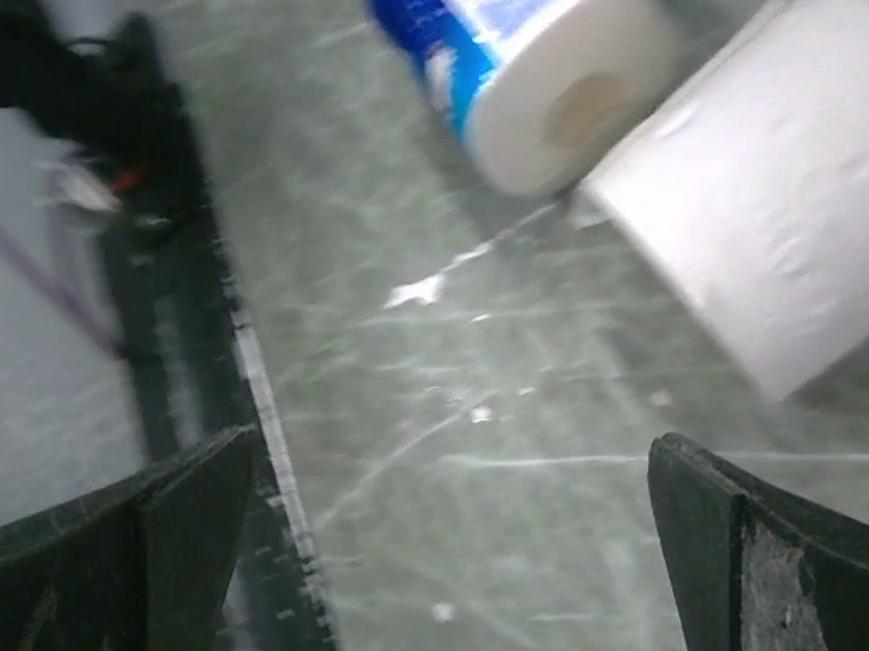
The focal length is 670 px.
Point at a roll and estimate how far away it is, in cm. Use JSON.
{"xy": [542, 58], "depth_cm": 25.8}
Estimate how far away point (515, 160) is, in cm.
29.9
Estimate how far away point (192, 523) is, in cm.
11.4
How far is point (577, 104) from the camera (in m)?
0.287
